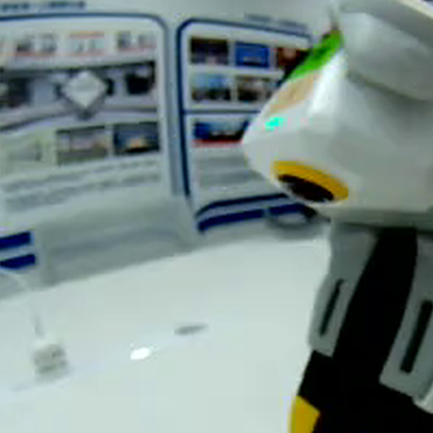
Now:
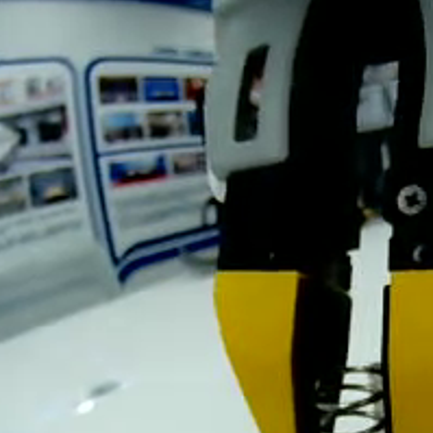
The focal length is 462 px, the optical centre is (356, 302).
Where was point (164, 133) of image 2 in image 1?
[251, 98]
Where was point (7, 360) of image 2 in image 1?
[84, 296]
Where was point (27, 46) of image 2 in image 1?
[120, 0]
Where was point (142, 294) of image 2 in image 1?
[222, 250]
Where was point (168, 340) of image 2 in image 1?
[253, 293]
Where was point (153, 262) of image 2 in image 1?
[234, 220]
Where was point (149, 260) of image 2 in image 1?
[230, 218]
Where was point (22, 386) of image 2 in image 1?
[102, 320]
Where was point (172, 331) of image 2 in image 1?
[257, 286]
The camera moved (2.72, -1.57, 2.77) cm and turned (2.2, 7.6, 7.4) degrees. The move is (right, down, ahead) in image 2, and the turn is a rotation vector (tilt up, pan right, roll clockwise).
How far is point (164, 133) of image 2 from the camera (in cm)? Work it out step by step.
Same point in image 1: (251, 98)
Lens distortion: too large to triangulate
Depth by eye ≈ 223.5 cm
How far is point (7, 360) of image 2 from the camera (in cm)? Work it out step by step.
Same point in image 1: (84, 296)
Lens distortion: too large to triangulate
Depth by eye ≈ 63.1 cm
